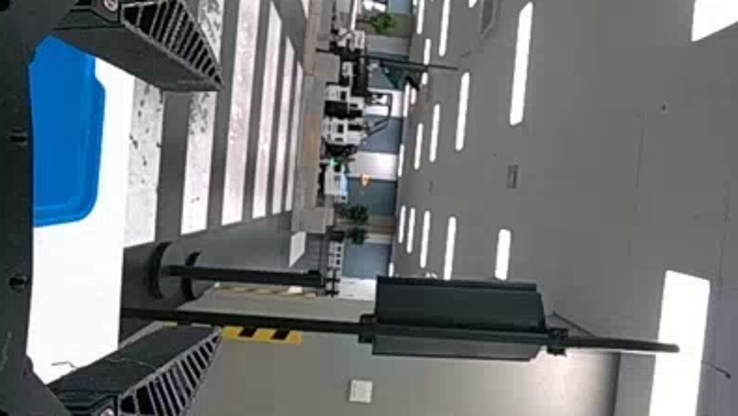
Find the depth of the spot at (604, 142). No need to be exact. 2.9 metres
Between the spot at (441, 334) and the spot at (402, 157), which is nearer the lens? The spot at (441, 334)
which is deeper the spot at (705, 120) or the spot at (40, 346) The spot at (705, 120)
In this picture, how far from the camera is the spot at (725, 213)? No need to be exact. 1.9 metres
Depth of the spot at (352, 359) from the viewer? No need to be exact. 2.3 metres
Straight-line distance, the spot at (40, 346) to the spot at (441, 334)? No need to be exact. 1.3 metres
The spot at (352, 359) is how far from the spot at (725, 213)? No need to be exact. 2.0 metres
